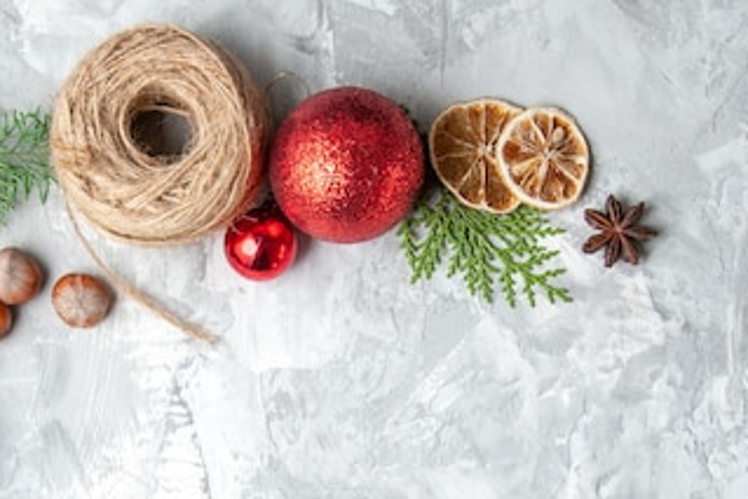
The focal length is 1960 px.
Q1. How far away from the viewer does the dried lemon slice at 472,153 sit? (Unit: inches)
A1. 30.7 in

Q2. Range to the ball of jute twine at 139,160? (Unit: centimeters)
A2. 76.2 cm

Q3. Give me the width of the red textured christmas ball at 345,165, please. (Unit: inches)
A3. 2.3 in

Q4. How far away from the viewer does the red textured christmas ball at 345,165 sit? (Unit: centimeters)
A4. 74.2 cm

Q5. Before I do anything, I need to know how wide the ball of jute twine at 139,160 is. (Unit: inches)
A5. 3.2 in

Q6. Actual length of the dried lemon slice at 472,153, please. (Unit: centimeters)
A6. 4.4 cm

